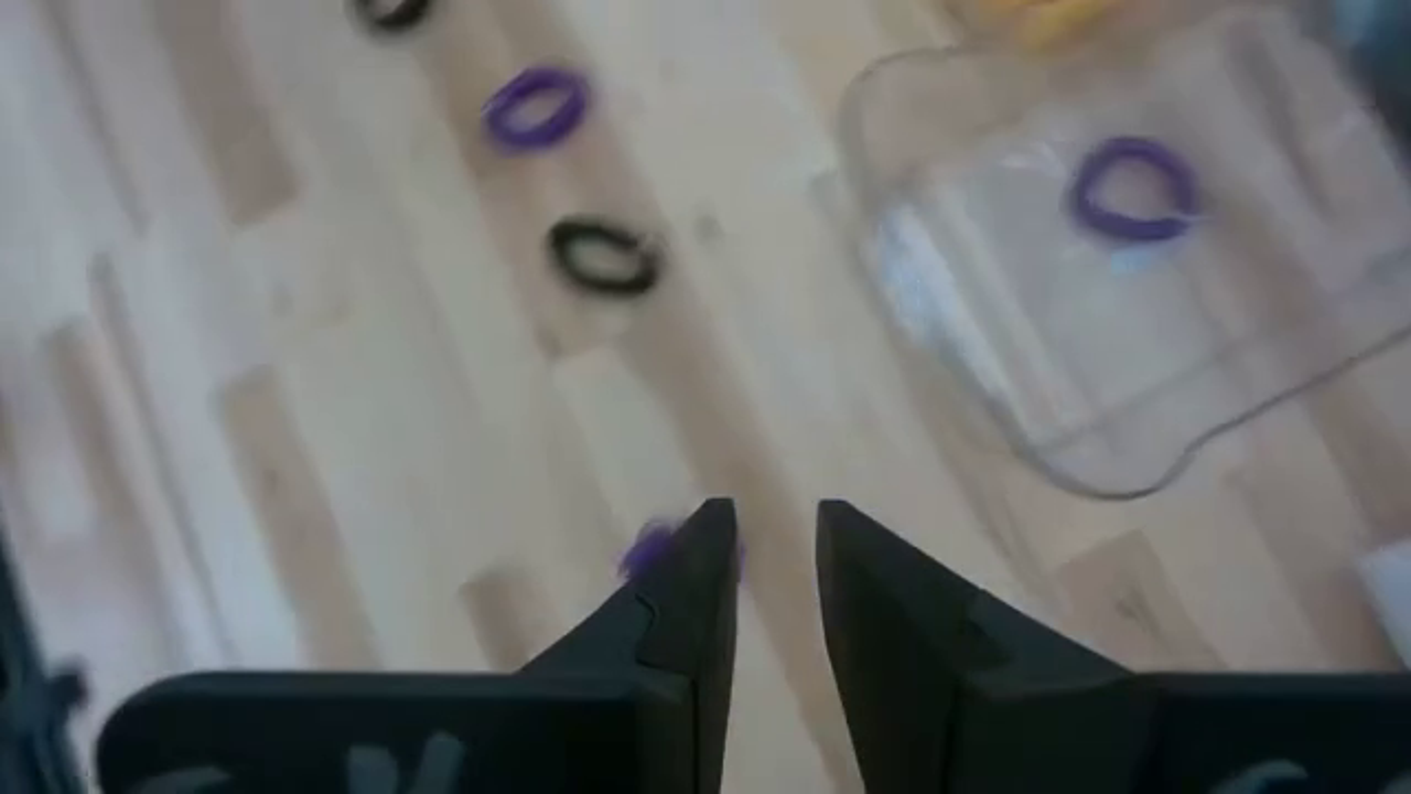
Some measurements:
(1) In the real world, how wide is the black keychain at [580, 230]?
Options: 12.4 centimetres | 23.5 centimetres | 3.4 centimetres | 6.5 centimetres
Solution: 3.4 centimetres
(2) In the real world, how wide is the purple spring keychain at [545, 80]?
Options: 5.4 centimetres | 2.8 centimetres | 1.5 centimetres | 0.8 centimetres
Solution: 5.4 centimetres
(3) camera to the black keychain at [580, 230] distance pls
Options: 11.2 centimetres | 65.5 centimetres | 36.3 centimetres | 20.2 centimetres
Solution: 36.3 centimetres
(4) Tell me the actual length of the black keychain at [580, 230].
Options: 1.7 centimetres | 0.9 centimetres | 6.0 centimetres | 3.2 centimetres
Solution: 6.0 centimetres
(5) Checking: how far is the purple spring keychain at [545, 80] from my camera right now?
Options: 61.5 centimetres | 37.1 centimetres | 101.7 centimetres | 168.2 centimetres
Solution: 37.1 centimetres
